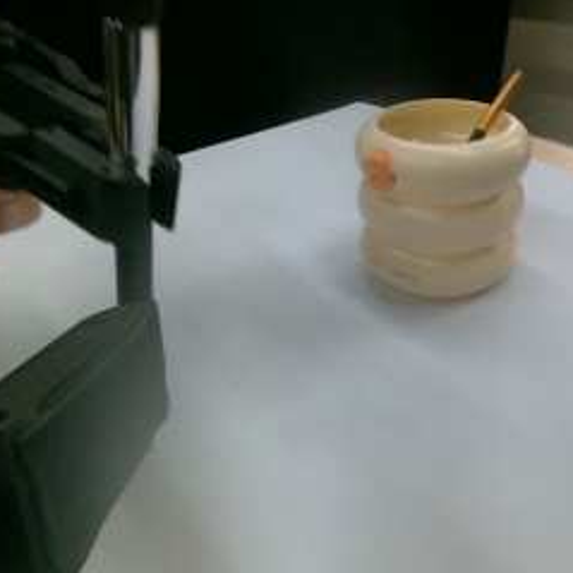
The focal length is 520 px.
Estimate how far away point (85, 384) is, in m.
0.07
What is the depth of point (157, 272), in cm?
37.0
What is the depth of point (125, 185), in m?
0.15
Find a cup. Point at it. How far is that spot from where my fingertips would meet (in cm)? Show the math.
Where the fingertips would meet: at (405, 314), depth ≈ 11.2 cm
Cup: at (439, 192), depth ≈ 27.7 cm
Forward = object depth - fingertip depth = 27.7 - 11.2 = 16.5 cm
Right of the fingertips ≈ 3.1 cm
Down from the fingertips ≈ -5.5 cm
Distance = √(forward² + right² + down²) = √(16.5² + 3.1² + (-5.5)²) = 17.7 cm
